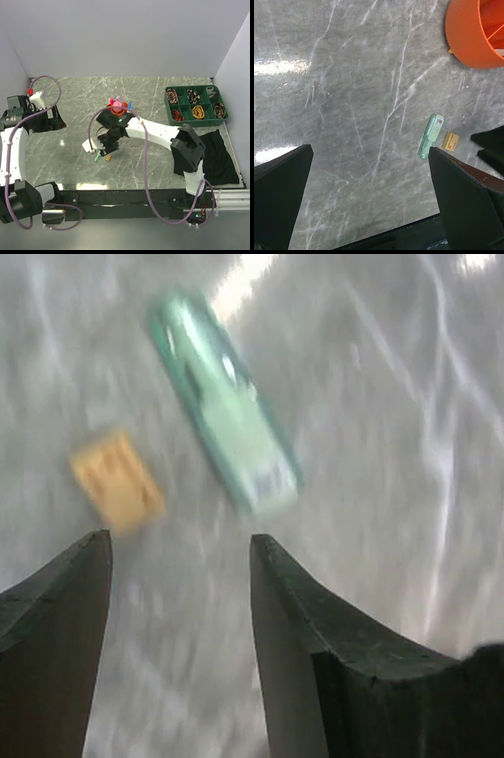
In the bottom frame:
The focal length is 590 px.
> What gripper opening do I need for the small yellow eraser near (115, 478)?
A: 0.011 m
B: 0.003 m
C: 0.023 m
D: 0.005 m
C: 0.023 m
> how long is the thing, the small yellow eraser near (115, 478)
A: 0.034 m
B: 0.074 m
A: 0.034 m
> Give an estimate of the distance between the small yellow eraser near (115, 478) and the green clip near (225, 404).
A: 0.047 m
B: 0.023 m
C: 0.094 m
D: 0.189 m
A: 0.047 m
